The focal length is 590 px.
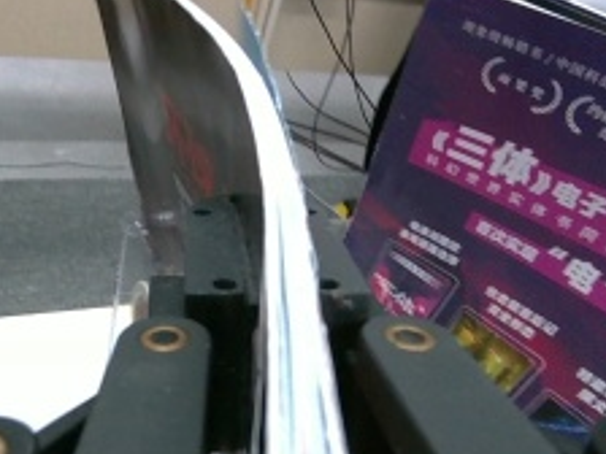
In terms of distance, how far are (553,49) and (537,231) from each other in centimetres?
7.0

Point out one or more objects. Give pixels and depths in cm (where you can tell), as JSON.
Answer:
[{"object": "purple back cover", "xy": [577, 244], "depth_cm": 24.0}, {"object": "magazine", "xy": [190, 109]}]

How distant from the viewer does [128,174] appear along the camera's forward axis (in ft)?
5.408

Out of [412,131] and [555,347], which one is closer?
[555,347]

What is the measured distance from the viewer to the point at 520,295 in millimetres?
261

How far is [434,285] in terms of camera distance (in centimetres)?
29.1

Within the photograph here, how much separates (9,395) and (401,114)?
265 millimetres

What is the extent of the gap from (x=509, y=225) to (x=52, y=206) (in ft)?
4.537

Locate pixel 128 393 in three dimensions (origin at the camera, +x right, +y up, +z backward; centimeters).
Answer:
(-1.9, -1.8, -6.2)

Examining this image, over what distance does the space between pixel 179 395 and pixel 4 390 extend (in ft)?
1.039

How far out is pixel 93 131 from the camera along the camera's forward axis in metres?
1.776

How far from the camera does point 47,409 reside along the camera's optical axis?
0.324 metres

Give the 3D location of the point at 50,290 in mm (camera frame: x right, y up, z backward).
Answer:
(-551, -141, -1216)

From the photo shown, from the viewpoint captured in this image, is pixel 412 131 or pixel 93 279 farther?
pixel 93 279

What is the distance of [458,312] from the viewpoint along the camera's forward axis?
0.283 metres

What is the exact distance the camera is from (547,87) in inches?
9.02

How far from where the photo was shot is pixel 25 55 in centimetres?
131.9

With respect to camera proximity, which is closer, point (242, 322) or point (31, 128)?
point (242, 322)
